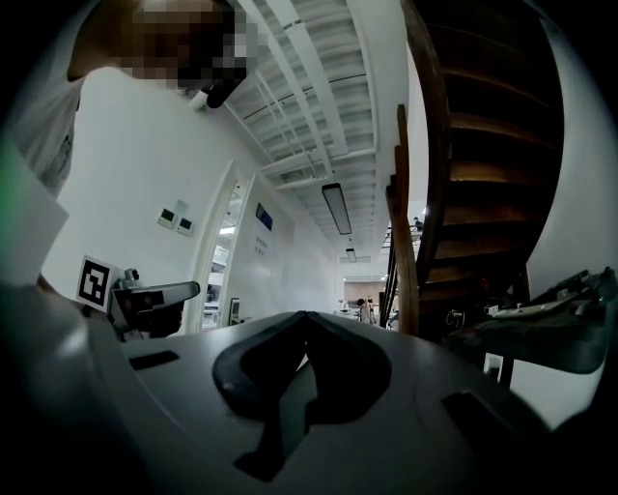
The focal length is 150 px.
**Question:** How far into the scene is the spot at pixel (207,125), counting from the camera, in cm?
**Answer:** 71.2

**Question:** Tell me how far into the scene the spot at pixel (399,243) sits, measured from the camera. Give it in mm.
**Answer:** 1206

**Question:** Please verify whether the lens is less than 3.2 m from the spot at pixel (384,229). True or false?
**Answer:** True

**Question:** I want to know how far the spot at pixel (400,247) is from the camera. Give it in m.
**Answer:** 1.192

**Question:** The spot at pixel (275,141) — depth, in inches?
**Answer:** 48.5

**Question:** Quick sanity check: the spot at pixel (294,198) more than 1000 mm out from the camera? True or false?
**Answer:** True

